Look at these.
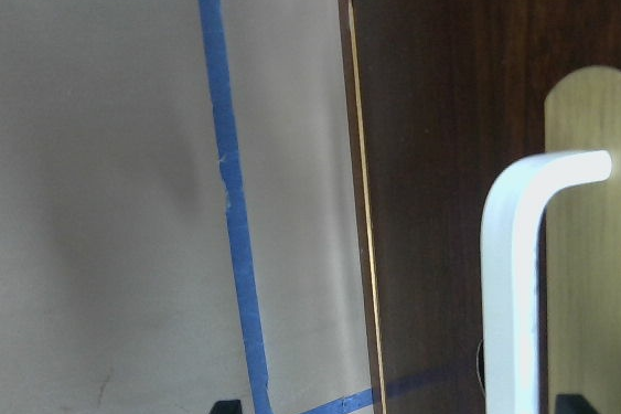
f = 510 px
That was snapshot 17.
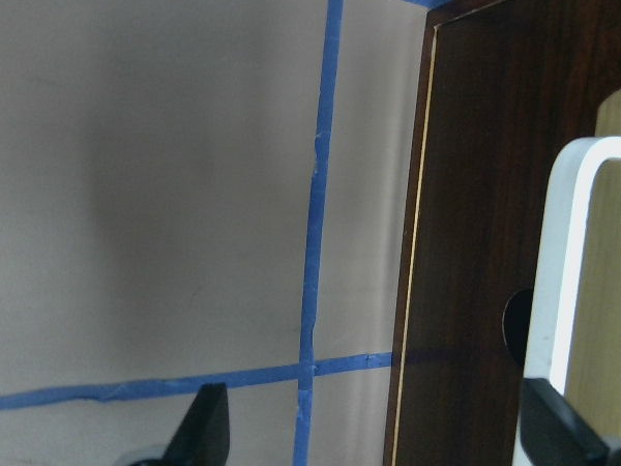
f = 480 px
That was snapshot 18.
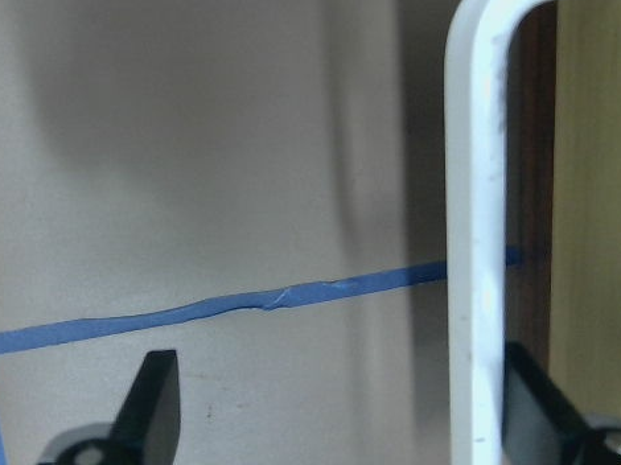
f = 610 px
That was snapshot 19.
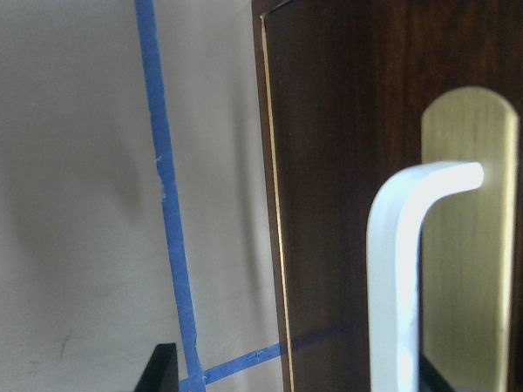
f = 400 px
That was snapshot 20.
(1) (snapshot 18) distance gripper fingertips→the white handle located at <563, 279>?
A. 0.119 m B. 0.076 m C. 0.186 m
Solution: B.
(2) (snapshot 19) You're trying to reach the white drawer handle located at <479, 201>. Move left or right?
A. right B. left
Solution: A.
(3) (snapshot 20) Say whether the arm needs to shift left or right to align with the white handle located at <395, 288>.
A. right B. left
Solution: A.
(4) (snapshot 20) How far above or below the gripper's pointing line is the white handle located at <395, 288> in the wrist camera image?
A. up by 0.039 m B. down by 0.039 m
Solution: A.
